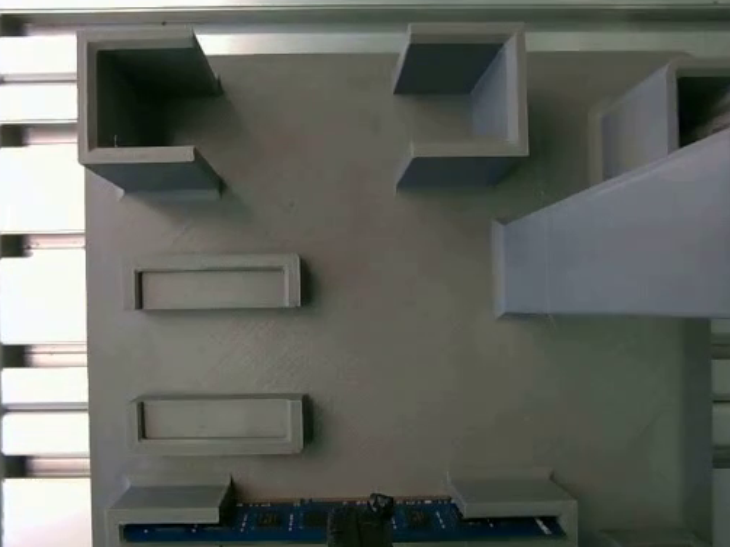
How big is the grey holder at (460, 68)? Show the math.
Real size: about 4.8 cm
Edge pixels: (457, 25), (464, 186)
Apparent size = sqrt((464 - 457)^2 + (186 - 25)^2) = 161 px
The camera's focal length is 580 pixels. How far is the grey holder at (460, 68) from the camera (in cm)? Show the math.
Depth = focal length * real size / apparent size = 580 * 4.8 / 161 = 17.3 cm
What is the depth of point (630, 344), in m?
0.199
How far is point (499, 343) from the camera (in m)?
0.197
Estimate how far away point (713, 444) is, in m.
0.205
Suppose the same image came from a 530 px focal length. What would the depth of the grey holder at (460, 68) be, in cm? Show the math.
Depth = focal length * real size / apparent size = 530 * 4.8 / 161 = 15.8 cm
